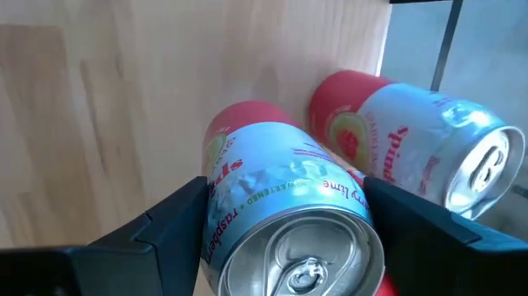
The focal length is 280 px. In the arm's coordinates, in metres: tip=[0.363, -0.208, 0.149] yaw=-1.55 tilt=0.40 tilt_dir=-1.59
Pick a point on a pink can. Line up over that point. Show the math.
Pink can: at (282, 213)
Where the gripper would land: (293, 188)
Gap right in the picture ≈ -0.017 m
Gap up in the picture ≈ 0.010 m, ignoring height (the point only appears below the landing spot because of the viewpoint)
Picture right, in the arm's axes = (cos(yaw), sin(yaw)) = (cos(-1.55), sin(-1.55)) = (0.021, -1.000)
Picture up, in the arm's axes = (-sin(yaw), cos(yaw)) = (1.000, 0.021)
Move = gap right × picture right + gap up × picture up = -0.017 × (0.021, -1.000) + 0.010 × (1.000, 0.021) = (0.010, 0.017) m
Goal = tip + move = (0.363, -0.208) + (0.010, 0.017) = (0.373, -0.191) m
Length of the move = √(0.010² + 0.017²) = 0.01972 m
Lined up to begin with (within 0.02 m)? 0.01972 < 0.02, so yes
